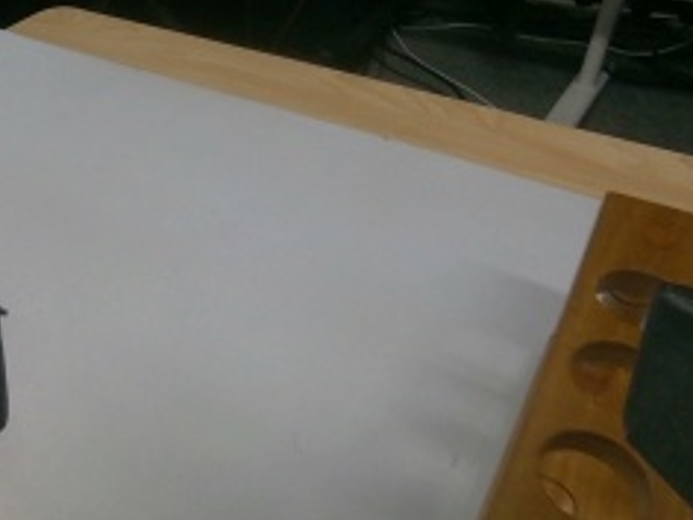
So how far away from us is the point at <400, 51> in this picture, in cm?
186.4cm.
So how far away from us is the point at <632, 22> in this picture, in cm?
193.0cm.
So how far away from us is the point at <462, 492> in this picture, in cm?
23.1cm.
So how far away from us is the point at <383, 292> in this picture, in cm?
30.0cm.
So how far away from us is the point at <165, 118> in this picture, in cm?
40.7cm.
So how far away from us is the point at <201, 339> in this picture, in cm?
27.4cm.
